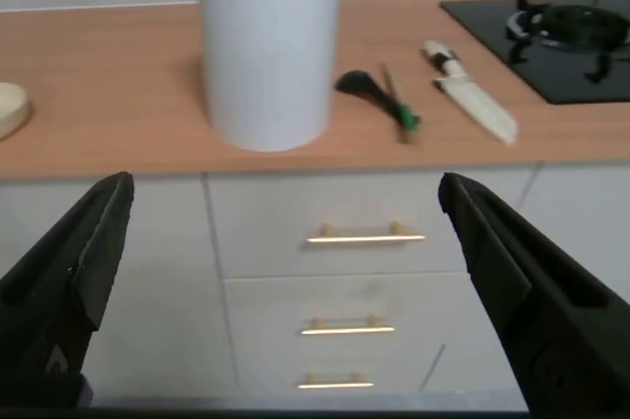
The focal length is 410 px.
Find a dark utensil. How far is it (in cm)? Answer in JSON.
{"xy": [380, 91], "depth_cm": 49.3}
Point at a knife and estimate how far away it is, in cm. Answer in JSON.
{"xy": [470, 90], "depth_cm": 50.5}
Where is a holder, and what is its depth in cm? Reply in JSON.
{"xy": [267, 50], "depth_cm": 36.8}
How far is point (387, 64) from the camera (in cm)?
57.7
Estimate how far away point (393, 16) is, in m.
0.738
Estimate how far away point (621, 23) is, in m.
0.610
